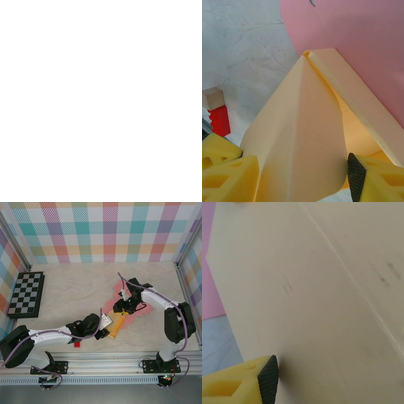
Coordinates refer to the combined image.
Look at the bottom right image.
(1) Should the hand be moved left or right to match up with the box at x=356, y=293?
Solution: Right.
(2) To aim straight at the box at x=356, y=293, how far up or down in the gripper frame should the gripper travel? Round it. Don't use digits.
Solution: Four centimetres up.
